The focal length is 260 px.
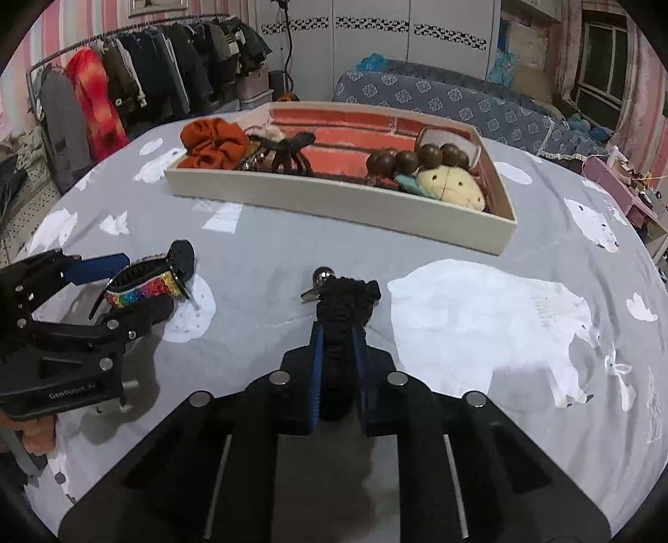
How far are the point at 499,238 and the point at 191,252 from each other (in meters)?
0.224

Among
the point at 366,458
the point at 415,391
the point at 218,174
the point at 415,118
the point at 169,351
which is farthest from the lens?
the point at 415,118

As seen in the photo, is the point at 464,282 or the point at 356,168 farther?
the point at 356,168

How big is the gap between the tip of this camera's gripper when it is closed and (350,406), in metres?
0.038

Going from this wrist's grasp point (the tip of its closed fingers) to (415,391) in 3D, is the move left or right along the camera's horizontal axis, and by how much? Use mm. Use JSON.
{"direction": "right", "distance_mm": 24}

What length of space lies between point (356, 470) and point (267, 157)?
0.893 feet

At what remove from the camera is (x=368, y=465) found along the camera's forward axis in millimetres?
90

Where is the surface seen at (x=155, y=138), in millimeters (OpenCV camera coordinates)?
(-377, -269, 398)

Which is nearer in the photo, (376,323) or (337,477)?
(337,477)

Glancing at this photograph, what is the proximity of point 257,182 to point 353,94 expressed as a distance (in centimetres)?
129.6

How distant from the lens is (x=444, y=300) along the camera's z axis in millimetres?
149

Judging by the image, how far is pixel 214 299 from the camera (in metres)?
0.153

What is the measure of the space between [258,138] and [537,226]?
30.6cm

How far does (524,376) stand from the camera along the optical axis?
109 mm

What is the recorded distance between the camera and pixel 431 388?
0.373 feet

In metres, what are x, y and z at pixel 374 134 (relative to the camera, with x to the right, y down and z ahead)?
(0.057, -0.182, 0.323)

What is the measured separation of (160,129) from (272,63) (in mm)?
3123

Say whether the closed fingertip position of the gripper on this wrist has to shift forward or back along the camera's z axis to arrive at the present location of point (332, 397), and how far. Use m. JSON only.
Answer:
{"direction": "back", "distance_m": 0.030}

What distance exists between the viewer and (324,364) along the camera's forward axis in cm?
10.4

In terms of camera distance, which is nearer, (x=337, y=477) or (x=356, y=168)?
(x=337, y=477)

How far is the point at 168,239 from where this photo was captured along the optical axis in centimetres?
19.3

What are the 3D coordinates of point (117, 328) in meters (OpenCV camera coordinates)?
(-0.111, 0.032, 0.095)

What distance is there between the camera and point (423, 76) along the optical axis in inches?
81.12

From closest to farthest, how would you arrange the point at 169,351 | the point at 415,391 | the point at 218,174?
the point at 415,391 < the point at 169,351 < the point at 218,174

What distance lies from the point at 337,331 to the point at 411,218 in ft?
0.341

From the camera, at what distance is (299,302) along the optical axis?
0.498ft

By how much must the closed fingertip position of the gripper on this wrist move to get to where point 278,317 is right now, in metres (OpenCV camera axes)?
(-0.033, -0.007, 0.015)
